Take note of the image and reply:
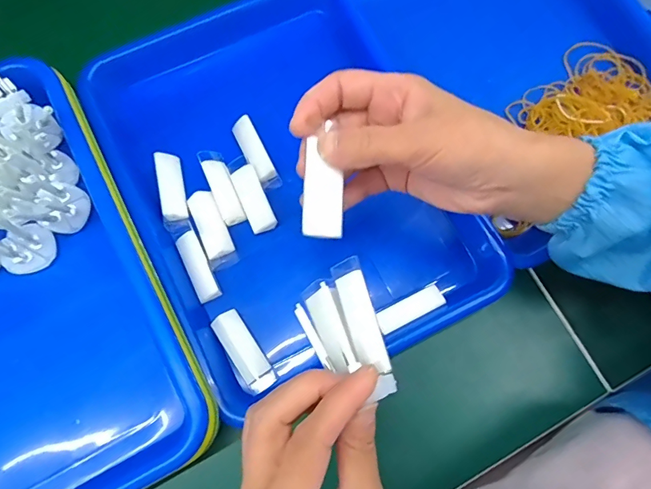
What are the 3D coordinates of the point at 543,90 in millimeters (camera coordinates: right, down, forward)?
(207, -144, 398)

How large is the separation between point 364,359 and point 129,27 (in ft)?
2.72

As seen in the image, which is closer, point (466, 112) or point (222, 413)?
point (466, 112)

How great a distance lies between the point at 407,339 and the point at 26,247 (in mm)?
281

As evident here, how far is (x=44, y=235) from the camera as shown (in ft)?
1.04

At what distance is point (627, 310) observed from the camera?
13.10 inches

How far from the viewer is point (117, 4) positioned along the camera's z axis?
2.529 ft

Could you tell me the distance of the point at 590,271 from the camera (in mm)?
281

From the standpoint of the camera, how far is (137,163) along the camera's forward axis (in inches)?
14.01

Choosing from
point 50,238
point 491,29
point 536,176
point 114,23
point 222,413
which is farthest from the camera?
point 114,23

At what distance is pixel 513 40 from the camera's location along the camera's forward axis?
486mm

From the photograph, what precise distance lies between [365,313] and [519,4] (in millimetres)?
430

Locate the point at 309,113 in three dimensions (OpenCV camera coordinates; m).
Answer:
(-0.008, -0.073, 0.240)

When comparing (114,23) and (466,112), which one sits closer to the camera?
(466,112)

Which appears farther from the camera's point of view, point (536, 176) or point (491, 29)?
point (491, 29)

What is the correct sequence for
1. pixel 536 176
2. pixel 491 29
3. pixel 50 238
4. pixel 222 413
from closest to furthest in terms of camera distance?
pixel 536 176
pixel 222 413
pixel 50 238
pixel 491 29

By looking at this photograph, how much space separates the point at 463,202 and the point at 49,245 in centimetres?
29.2

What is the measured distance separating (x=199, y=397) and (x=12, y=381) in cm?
14.8

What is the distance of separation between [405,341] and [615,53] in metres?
0.35

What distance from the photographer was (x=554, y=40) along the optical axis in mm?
457

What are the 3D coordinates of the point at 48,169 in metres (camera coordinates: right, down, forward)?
(-0.205, -0.055, 0.325)

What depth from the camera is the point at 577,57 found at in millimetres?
424

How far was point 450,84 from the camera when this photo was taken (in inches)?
20.99
